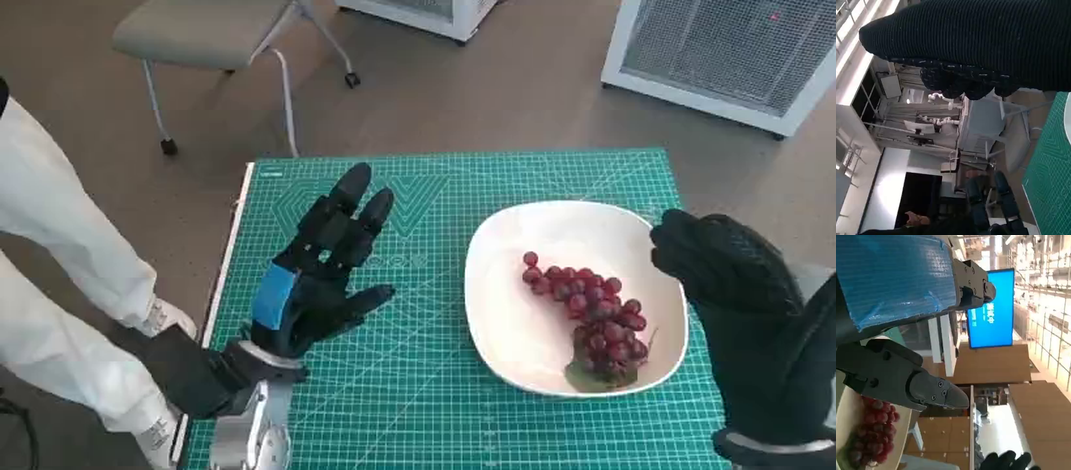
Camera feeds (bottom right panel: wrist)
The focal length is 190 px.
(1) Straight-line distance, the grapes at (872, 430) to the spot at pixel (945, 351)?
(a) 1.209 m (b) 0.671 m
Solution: a
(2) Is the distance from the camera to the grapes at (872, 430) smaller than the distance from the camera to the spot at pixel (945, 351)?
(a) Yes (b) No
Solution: a
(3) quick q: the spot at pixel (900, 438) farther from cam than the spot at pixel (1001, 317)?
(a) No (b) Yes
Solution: a
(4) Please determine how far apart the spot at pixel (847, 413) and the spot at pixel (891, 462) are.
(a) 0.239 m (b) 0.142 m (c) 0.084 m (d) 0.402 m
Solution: b
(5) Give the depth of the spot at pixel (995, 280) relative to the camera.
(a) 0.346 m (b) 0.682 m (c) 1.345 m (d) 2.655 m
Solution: c
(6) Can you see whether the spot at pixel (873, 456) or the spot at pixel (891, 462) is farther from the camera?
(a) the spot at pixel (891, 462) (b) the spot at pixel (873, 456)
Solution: a
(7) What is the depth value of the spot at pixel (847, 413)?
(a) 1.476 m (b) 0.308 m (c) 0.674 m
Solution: b
